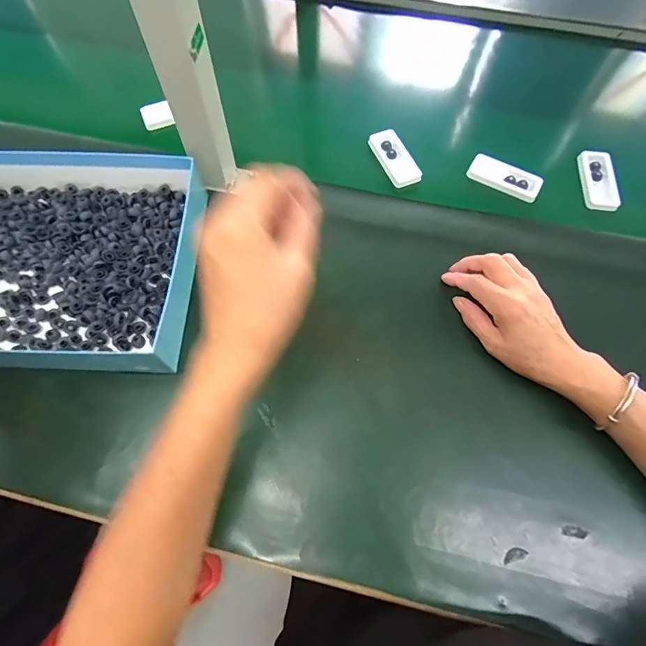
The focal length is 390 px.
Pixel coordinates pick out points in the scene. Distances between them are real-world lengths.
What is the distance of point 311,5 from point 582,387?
73.6 centimetres

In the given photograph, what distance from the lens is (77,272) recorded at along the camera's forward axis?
41.5 centimetres

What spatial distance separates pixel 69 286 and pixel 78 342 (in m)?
0.065

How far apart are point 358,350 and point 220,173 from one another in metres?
0.257

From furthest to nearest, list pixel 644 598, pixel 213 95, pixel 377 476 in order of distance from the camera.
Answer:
pixel 377 476 → pixel 213 95 → pixel 644 598

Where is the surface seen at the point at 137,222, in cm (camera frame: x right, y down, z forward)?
(-20.6, -11.1, 43.9)

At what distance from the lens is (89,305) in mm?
398

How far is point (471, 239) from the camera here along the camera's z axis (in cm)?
44.7

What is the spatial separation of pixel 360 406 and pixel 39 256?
1.285 ft

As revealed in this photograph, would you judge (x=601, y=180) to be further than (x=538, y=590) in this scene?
Yes

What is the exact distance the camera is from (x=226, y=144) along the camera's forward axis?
0.443 metres

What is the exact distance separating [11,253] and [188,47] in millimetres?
291

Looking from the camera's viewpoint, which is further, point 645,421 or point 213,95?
point 213,95

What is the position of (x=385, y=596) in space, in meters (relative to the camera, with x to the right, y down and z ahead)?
(0.049, 0.217, 0.313)

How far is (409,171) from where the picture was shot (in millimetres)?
492

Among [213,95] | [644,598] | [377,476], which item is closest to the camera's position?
[644,598]

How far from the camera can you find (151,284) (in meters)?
0.411

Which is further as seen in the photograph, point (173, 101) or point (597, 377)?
point (173, 101)

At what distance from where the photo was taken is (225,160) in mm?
447

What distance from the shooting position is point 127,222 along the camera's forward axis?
439 mm

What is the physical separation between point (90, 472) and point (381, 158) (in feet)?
1.536

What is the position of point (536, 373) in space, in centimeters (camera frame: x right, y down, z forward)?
(19.3, 4.6, 35.6)

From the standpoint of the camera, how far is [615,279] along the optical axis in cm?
45.5
